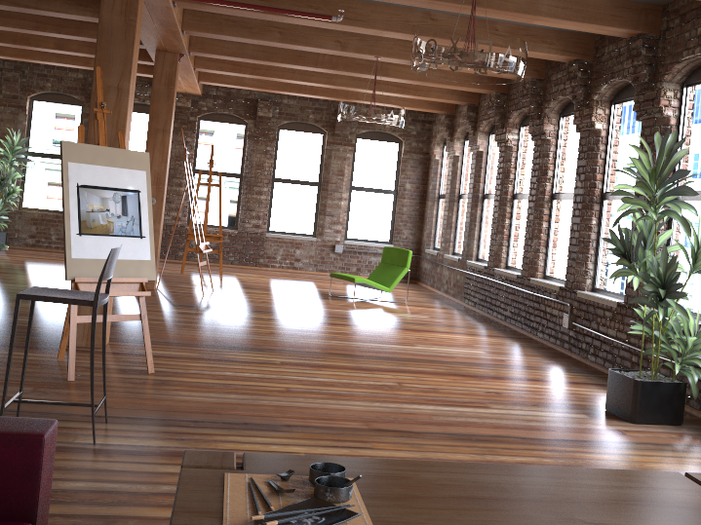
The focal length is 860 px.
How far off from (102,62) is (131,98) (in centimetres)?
35

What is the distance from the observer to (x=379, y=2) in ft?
27.9

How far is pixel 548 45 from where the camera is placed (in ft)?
28.9

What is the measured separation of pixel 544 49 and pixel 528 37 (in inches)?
8.2

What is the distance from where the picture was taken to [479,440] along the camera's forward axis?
519 cm

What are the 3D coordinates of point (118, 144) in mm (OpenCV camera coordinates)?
(-1831, -937, 6916)

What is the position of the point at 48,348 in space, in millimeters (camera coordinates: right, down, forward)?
(-2313, 651, 6849)

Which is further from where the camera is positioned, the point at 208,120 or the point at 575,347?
the point at 208,120

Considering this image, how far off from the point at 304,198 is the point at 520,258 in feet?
20.2

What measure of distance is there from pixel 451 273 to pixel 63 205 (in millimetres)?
9028

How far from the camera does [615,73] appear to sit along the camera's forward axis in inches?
327

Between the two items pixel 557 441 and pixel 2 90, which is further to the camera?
pixel 2 90

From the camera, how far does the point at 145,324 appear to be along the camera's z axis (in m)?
6.27

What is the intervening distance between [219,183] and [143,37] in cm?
435

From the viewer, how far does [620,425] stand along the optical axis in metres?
5.94

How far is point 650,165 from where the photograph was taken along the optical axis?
5.88 m

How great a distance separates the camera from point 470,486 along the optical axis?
2.47 meters

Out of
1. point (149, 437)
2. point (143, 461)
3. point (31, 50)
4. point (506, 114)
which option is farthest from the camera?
point (31, 50)

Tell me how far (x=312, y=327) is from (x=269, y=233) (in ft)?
24.2

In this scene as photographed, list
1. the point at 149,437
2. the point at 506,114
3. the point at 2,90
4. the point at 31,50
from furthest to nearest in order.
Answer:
the point at 2,90 → the point at 31,50 → the point at 506,114 → the point at 149,437

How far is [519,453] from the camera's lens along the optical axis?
498 cm

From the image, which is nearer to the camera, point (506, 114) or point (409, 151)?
point (506, 114)

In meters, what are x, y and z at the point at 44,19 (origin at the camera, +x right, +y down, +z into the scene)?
(-3.84, -3.05, 10.94)
